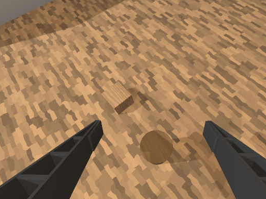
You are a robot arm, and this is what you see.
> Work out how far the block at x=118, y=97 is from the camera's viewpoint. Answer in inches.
10.1
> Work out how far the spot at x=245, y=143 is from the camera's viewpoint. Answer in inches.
8.1
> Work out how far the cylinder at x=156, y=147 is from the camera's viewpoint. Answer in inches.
6.1
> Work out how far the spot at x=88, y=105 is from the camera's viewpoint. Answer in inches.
11.7
